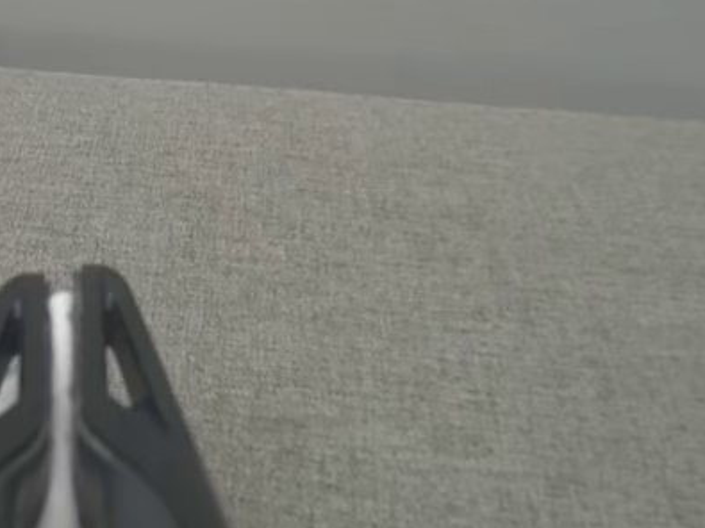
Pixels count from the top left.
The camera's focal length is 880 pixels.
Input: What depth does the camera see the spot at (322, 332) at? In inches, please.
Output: around 6.7 inches
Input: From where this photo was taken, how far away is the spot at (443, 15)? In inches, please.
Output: around 19.1 inches
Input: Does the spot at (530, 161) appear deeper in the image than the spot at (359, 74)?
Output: no
